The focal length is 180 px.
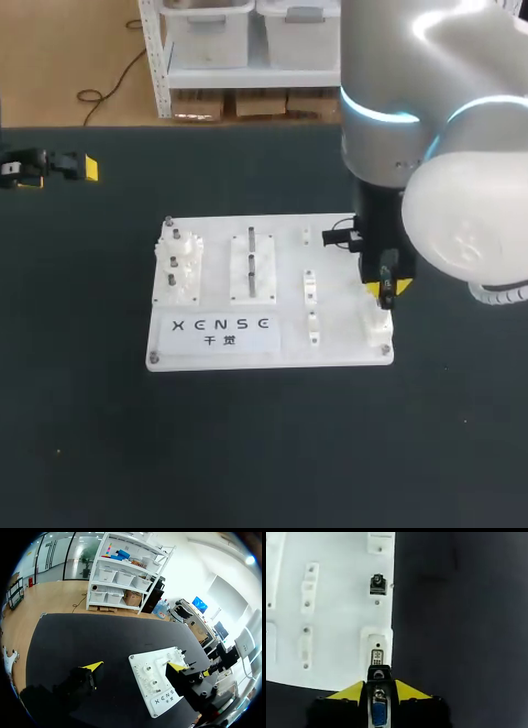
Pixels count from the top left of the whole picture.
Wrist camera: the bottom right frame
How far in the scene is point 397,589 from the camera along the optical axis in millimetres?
204

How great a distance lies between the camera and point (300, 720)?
0.190 metres

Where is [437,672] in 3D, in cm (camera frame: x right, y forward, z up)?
(5.1, 21.8, -5.4)

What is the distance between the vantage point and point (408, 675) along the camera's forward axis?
0.697 feet

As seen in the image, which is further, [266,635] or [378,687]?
[266,635]

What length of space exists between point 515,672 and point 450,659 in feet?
0.457

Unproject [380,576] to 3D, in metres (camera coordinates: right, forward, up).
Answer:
(-0.016, 0.167, 0.053)

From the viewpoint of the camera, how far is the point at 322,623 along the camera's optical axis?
0.184m

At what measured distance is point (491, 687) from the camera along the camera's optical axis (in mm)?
237

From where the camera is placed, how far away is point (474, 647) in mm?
226

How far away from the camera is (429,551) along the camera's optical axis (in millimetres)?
207

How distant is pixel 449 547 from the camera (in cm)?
21.2

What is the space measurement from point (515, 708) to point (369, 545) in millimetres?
363

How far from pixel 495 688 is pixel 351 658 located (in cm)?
22.2

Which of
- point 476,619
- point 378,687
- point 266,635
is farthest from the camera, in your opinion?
point 476,619

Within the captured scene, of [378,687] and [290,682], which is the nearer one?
[378,687]

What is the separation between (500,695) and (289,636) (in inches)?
12.63
